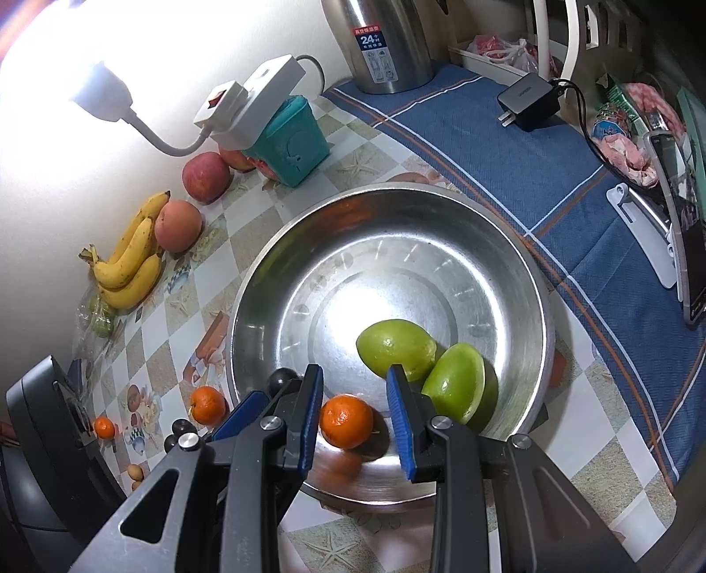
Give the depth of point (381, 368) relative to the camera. approximately 16.0 cm
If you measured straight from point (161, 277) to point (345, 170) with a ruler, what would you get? approximately 30.7 cm
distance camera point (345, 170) approximately 26.6 cm
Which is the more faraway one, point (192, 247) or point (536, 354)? point (192, 247)
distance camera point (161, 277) approximately 33.5 cm
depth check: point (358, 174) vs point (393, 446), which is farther point (358, 174)
